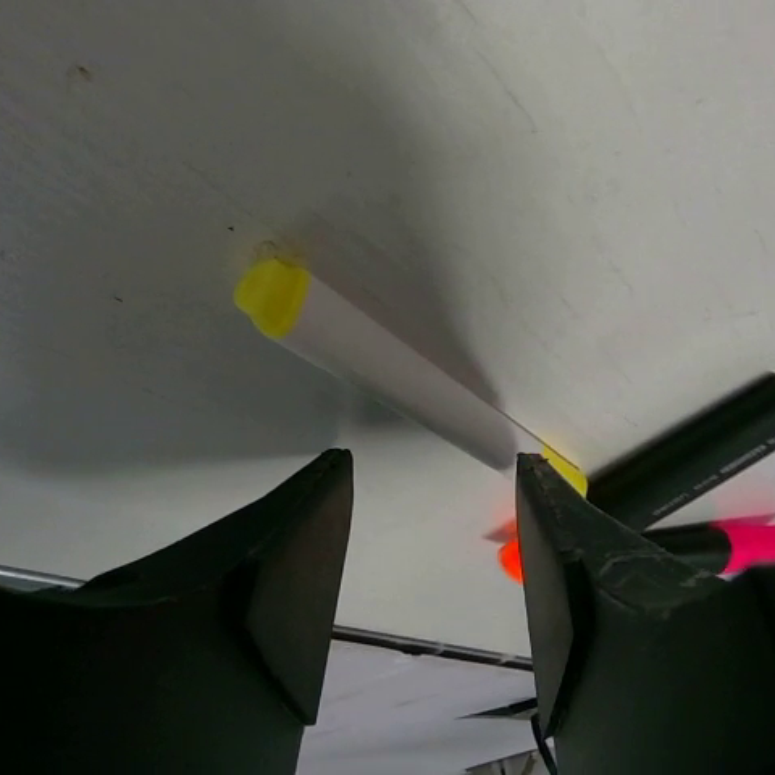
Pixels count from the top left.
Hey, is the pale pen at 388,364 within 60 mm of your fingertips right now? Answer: Yes
